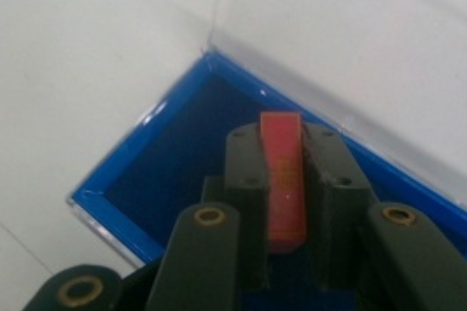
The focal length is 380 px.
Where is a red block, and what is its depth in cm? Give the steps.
Position in the image: (280, 130)
Opposite edges: (280, 112), (286, 251)
Size in the image = sqrt((286 - 280)**2 + (251 - 112)**2) = 139 px
True size ~ 3.9 cm
Distance = focal length * true size / size in the image = 380 * 3.9 / 139 = 10.7 cm
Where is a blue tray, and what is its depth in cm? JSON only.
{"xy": [144, 182], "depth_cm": 14.2}
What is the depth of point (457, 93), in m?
0.171
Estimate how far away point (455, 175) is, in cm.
15.6
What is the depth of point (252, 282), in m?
0.080
